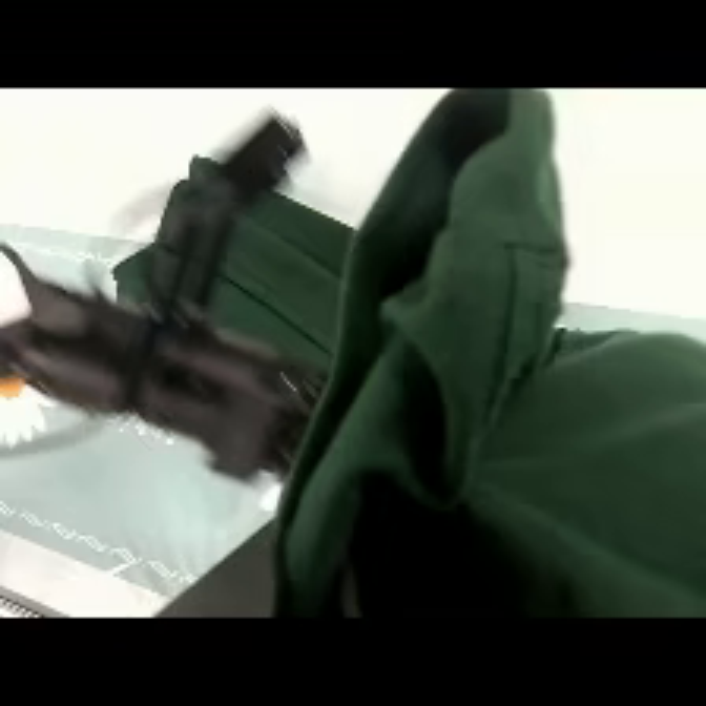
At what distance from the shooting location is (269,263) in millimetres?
524

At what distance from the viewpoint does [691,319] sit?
40.9cm

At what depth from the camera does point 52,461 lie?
62.3 centimetres

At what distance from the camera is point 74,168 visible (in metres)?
0.615

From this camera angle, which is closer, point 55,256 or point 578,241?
point 578,241

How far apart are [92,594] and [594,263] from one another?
45.0cm

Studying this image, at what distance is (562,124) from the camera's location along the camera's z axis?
44.4cm

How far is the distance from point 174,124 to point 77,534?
1.125ft

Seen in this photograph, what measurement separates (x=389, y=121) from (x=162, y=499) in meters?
0.328

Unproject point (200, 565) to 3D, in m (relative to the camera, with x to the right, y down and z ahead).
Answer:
(-0.081, 0.131, 0.548)

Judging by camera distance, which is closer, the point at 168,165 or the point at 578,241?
the point at 578,241

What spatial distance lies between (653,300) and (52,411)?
0.475 metres

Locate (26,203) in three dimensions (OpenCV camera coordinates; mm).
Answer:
(-247, -168, 640)

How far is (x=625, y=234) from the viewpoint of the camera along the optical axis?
1.400 ft

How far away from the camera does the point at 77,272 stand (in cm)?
61.8

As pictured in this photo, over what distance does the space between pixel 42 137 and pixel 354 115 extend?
29.6 centimetres

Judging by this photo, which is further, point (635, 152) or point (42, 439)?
point (42, 439)

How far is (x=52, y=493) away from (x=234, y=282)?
0.825 feet

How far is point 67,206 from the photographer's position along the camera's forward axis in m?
0.618

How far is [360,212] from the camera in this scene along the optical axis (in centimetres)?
50.0

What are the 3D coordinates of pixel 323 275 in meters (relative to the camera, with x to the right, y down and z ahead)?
(0.012, -0.083, 0.509)
